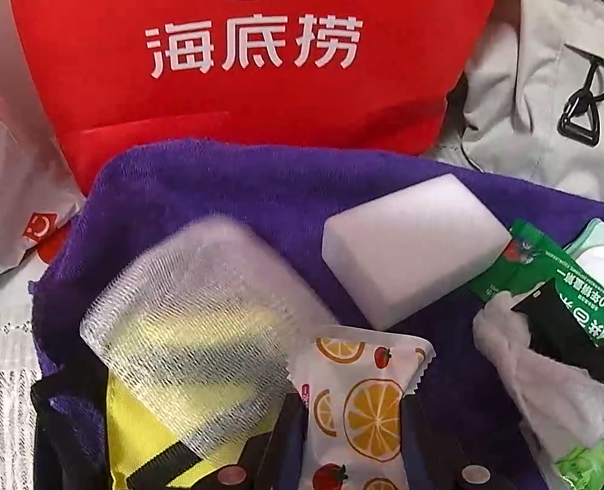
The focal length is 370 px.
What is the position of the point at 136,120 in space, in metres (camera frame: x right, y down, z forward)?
(-0.087, -0.068, 0.174)

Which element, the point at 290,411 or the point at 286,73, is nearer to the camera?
the point at 290,411

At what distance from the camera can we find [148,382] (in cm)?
10.8

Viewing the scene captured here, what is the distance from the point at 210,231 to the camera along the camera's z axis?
0.496ft

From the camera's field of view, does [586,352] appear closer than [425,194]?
Yes

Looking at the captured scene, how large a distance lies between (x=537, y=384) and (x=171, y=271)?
0.150 metres

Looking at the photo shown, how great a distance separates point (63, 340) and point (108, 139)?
11.5cm

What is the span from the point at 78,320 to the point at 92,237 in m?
0.043

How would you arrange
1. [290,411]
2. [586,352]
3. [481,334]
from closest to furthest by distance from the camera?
[290,411] → [586,352] → [481,334]

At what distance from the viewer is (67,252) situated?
0.463 ft

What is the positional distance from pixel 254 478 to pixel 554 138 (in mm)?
247

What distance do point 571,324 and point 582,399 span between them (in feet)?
0.145

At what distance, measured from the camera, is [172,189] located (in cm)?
18.5

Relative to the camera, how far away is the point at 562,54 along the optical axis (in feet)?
0.576

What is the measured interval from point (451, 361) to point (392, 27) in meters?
0.162

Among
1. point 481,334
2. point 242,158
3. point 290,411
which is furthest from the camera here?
point 242,158

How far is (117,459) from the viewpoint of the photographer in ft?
0.340

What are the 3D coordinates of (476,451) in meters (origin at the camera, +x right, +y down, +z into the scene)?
(0.075, 0.089, 0.130)

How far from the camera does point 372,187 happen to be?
0.643 ft

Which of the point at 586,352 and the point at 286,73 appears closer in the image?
the point at 586,352

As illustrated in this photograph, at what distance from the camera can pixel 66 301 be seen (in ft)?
0.402

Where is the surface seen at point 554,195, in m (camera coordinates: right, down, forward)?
(0.161, -0.039, 0.200)

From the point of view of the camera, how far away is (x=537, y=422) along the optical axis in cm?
11.3
